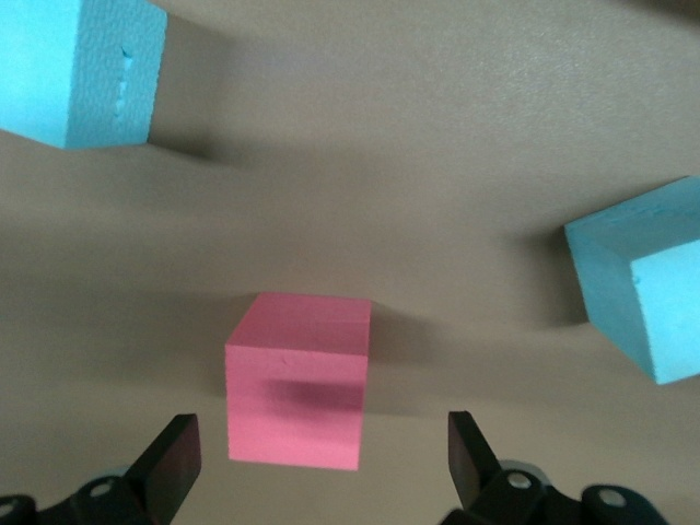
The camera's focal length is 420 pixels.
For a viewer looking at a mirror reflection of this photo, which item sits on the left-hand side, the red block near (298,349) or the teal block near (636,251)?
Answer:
the teal block
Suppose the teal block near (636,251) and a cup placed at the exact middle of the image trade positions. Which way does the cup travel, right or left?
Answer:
right
